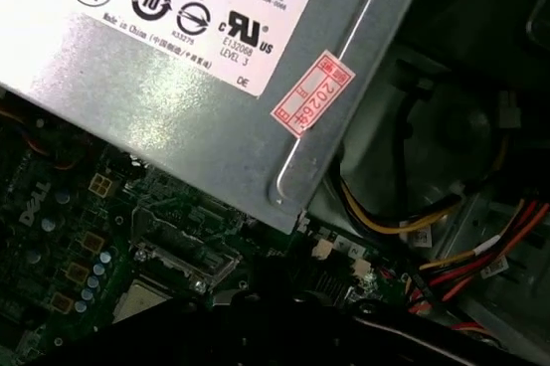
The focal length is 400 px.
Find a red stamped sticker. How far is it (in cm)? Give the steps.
Position in the image: (324, 82)
Endpoints: (284, 126), (340, 63)
Span in pixels = sqrt((340 - 284)**2 + (126 - 63)**2) = 84 px
Actual span ~ 1.5 cm
Distance = focal length * actual span / span in pixels = 400 * 1.5 / 84 = 7.1 cm
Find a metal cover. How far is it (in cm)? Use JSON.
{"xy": [203, 129], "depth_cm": 7.0}
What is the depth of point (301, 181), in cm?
6.9
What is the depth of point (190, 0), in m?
0.070
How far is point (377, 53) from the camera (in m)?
0.069
